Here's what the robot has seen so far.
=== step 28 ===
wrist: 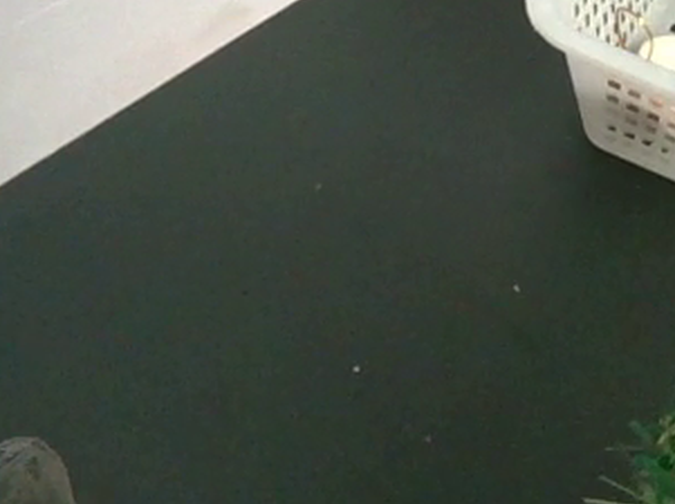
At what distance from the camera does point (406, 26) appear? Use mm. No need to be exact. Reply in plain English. Looks like 525 mm.
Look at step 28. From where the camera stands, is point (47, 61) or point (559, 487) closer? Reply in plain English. That would be point (559, 487).
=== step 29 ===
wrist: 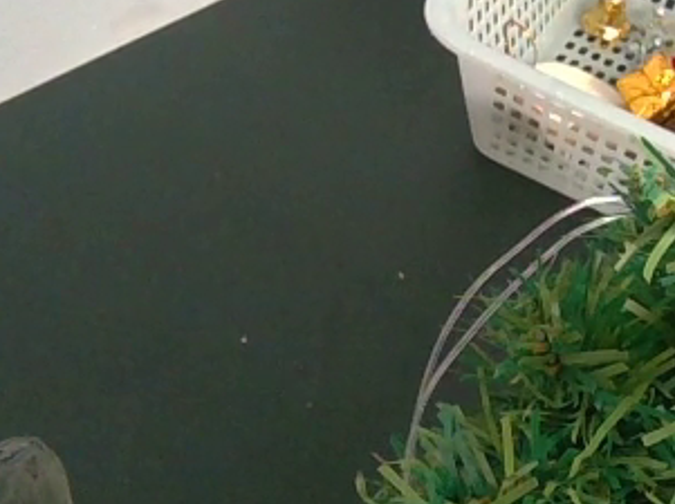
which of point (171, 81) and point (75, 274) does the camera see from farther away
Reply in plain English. Looks like point (171, 81).
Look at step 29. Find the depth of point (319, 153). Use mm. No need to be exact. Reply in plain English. Roughly 507 mm from the viewpoint.
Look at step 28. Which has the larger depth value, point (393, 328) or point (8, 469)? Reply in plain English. Point (393, 328) is more distant.
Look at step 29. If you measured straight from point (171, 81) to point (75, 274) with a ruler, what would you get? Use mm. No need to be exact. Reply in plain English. Approximately 141 mm.
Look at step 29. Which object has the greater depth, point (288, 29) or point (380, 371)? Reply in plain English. Point (288, 29) lies farther out.
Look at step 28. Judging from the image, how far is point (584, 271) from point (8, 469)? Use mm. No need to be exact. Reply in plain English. About 364 mm.
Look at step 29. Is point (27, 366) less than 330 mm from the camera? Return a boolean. false
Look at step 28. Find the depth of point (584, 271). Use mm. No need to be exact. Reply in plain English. 422 mm.
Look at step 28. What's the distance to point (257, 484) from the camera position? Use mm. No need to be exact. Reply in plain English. About 383 mm.
